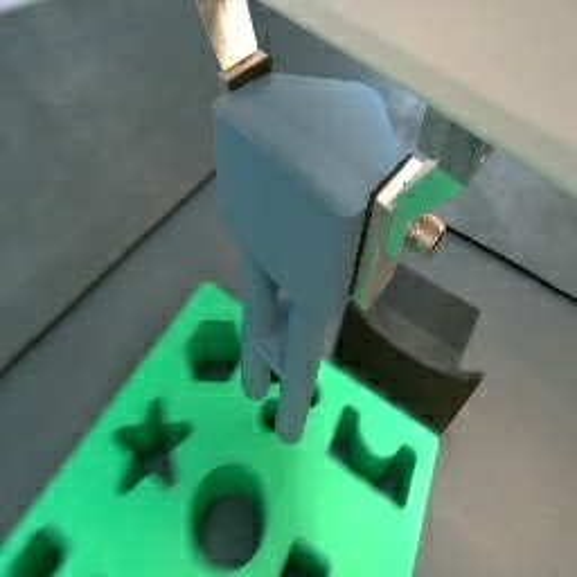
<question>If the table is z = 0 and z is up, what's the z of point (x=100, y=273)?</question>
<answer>It's 0.0 cm up.</answer>
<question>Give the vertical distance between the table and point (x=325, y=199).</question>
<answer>Its height is 22.5 cm.</answer>
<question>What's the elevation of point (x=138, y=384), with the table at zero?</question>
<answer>Its height is 4.9 cm.</answer>
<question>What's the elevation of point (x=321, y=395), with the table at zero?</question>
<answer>It's 4.7 cm up.</answer>
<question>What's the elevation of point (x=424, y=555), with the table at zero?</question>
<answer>It's 0.0 cm up.</answer>
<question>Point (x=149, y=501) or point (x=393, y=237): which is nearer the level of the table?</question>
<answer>It's point (x=149, y=501).</answer>
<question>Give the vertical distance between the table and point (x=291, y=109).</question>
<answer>Its height is 23.4 cm.</answer>
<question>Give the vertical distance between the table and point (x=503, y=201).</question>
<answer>Its height is 4.8 cm.</answer>
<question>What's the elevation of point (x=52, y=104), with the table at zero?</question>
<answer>It's 13.1 cm up.</answer>
